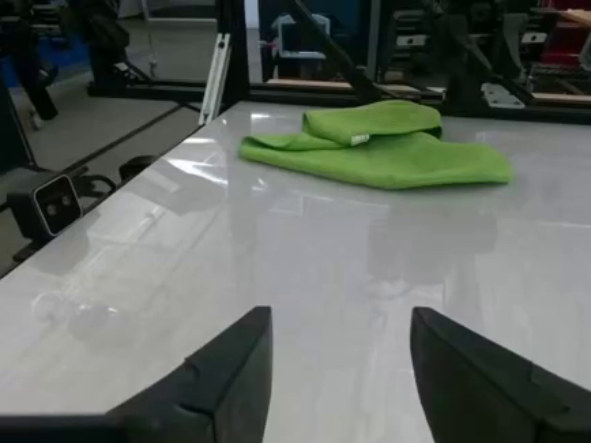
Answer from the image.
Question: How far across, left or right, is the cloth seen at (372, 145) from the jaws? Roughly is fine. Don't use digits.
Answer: Sixty-nine millimetres to the right

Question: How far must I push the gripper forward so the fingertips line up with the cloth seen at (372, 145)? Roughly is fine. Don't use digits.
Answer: Four hundred twenty-six millimetres

